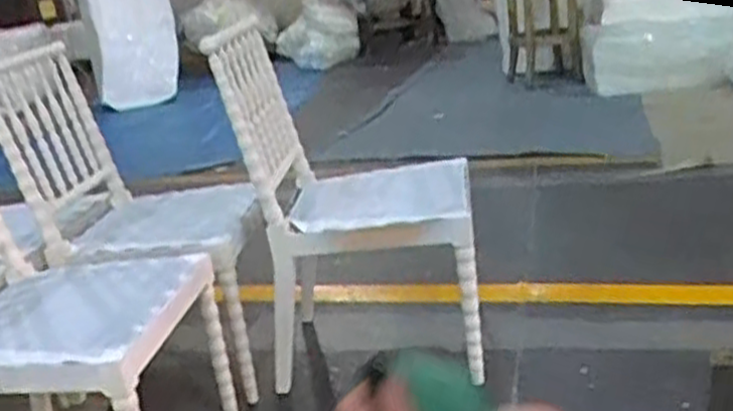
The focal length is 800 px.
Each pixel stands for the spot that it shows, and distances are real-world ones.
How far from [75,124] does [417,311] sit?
1.073 metres

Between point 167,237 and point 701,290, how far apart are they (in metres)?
1.311

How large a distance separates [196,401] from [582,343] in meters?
0.943

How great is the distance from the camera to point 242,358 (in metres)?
1.865

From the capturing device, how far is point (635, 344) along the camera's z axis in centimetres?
189.7

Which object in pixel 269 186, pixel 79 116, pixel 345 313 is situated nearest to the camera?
pixel 269 186

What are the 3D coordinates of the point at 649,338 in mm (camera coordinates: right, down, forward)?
(674, 318, 1910)

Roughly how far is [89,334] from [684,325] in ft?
4.536

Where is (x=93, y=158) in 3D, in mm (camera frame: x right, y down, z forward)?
(-721, -123, 2086)

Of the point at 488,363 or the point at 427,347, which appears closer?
the point at 488,363

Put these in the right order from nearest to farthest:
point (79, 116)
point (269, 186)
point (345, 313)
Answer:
1. point (269, 186)
2. point (79, 116)
3. point (345, 313)

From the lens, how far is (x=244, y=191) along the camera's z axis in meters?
2.154

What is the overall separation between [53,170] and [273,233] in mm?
557

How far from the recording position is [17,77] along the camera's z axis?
6.077ft

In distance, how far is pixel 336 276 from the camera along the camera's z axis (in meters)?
2.603

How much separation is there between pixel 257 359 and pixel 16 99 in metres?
0.822

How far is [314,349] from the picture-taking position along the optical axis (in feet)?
7.007

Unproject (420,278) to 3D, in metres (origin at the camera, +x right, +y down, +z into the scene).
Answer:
(0.165, 0.223, 2.442)

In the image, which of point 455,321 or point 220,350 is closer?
point 220,350

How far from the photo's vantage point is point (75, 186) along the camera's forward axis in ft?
6.658

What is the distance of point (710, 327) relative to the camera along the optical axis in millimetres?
1951

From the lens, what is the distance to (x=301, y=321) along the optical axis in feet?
7.238

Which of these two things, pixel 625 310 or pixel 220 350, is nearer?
pixel 220 350
